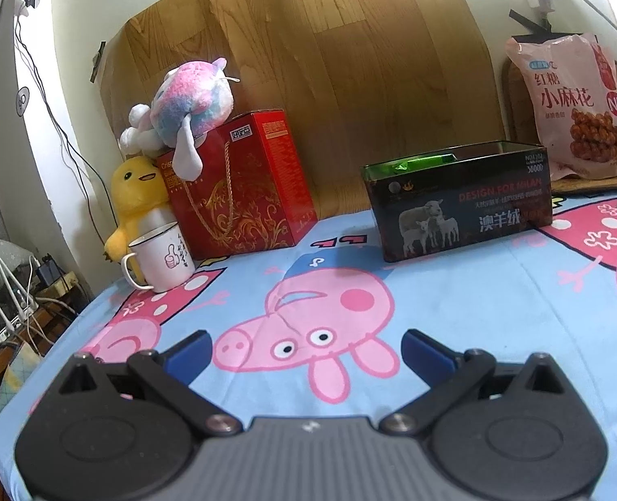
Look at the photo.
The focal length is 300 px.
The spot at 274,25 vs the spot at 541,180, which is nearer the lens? spot at 541,180
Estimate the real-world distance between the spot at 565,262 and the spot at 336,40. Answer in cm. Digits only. 44.0
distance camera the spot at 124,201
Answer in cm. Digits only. 43.2
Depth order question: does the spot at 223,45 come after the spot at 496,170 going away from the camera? yes
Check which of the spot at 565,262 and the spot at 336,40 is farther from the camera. spot at 336,40
